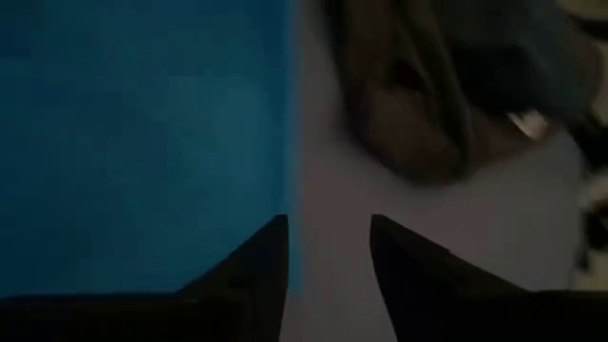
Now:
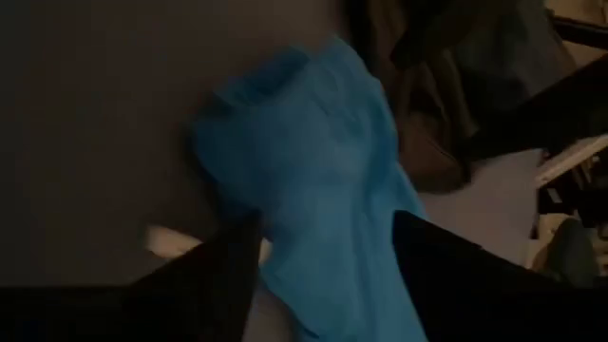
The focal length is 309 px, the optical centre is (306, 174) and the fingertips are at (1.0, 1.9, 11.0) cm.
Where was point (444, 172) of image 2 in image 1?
[436, 155]
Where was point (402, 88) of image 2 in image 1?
[378, 62]
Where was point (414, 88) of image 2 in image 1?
[395, 61]
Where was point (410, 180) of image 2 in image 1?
[396, 172]
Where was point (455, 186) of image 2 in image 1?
[454, 174]
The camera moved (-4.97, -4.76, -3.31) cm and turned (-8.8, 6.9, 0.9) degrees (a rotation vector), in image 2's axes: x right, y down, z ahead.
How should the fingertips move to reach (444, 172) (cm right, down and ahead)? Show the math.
Same point in image 1: (436, 155)
Lens distortion: small
Corrected for the turn = (436, 155) rotated by (8.8, -6.9, -0.9) degrees = (396, 107)
Shift in y = 107 - 172 = -65 px
Pixels from centre = 107 - 174 = -67 px
Depth = (focal length * move down - pixels from centre * move ahead) / shift = (309 * (-4.76) - (-67) * (-3.31)) / (-65) = (-1470.84 - 221.77) / (-65) = -1692.61 / (-65) = 26.0 cm
Right of the camera = (x - centre x) * depth / focal length = (444 - 306) * 26.0 / 309 = 11.6 cm
Down from the camera = (y - centre y) * depth / focal length = (172 - 174) * 26.0 / 309 = -0.2 cm
From the fingertips = (right, down, depth) - fingertips = (11.6, -0.2, 26.0) - (1.0, 1.9, 11.0) = (10.6, -2.1, 15.0) cm
Would the fingertips close on that exact spot? no
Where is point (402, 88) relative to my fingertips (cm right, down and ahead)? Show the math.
Same point in image 1: (378, 62)
Lens distortion: small
Corrected for the turn = (378, 62) rotated by (8.8, -6.9, -0.9) degrees = (341, 7)
Shift in y = 7 - 88 = -81 px
Pixels from centre = 7 - 174 = -167 px
Depth = (focal length * move down - pixels from centre * move ahead) / shift = (309 * (-4.76) - (-167) * (-3.31)) / (-81) = (-1470.84 - 552.77) / (-81) = -2023.61 / (-81) = 25.0 cm
Right of the camera = (x - centre x) * depth / focal length = (402 - 306) * 25.0 / 309 = 7.8 cm
Down from the camera = (y - centre y) * depth / focal length = (88 - 174) * 25.0 / 309 = -7.0 cm
From the fingertips = (right, down, depth) - fingertips = (7.8, -7.0, 25.0) - (1.0, 1.9, 11.0) = (6.8, -8.9, 14.0) cm
Would the fingertips close on that exact spot? no
